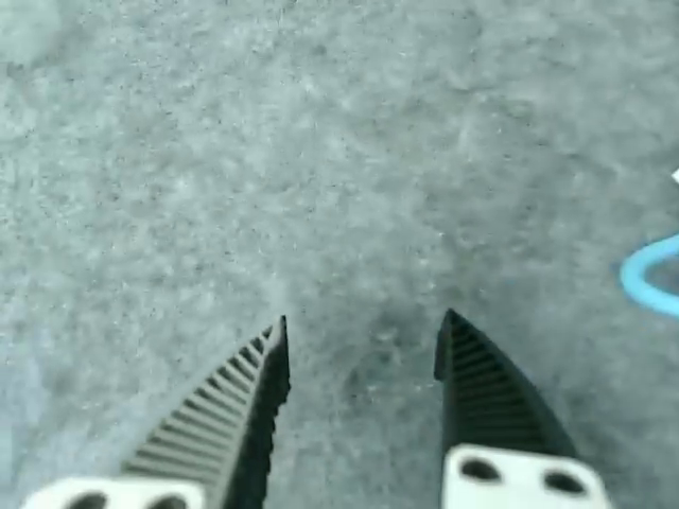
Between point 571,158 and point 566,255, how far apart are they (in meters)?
0.030

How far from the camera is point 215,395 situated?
0.099 meters

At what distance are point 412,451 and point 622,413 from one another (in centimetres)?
5.8

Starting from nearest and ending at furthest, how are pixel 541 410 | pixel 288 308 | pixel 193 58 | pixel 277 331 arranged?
pixel 541 410
pixel 277 331
pixel 288 308
pixel 193 58

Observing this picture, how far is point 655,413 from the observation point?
129mm

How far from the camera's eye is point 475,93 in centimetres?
15.6

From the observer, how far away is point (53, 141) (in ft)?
0.571

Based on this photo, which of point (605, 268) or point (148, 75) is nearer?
point (605, 268)

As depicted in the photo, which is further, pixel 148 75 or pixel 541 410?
pixel 148 75

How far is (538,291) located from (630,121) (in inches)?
2.38

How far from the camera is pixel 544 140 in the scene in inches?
5.87

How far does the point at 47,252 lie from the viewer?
16.3 cm

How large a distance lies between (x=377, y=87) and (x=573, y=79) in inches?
2.45

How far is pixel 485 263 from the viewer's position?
0.472ft

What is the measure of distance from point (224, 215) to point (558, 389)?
0.113 meters

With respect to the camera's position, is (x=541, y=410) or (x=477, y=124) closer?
(x=541, y=410)

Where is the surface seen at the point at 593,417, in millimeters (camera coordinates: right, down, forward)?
(70, 43, 131)

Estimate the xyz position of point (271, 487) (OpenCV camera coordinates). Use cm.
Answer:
(-1.9, 6.5, 13.6)

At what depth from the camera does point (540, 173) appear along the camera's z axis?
147 millimetres

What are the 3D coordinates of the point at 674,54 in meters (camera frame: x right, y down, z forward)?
(0.106, -0.064, 0.150)

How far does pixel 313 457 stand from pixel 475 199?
0.091 m

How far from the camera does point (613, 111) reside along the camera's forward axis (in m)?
0.148

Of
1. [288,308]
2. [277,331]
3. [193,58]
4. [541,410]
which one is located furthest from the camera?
[193,58]
